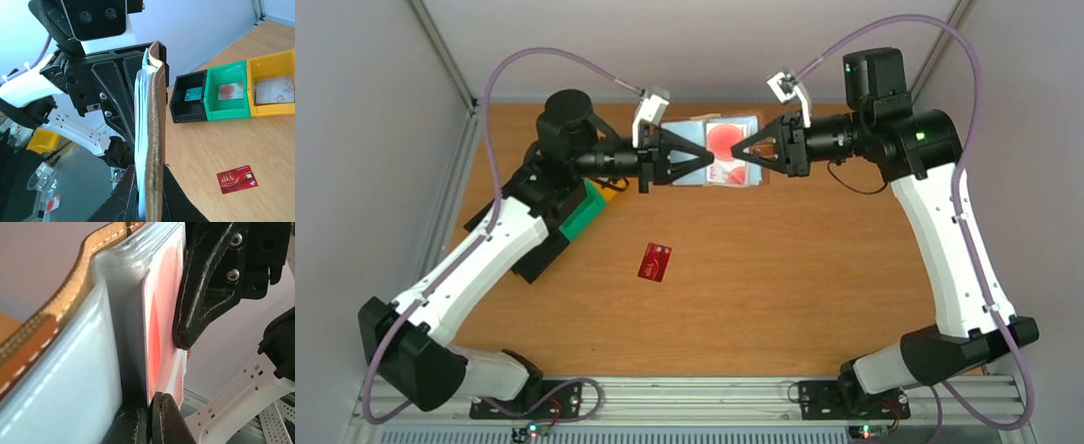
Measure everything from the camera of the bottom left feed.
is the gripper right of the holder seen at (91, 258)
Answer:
Yes
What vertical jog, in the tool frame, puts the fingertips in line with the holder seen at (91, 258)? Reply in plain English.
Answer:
Shift 5.0 cm up to line up.
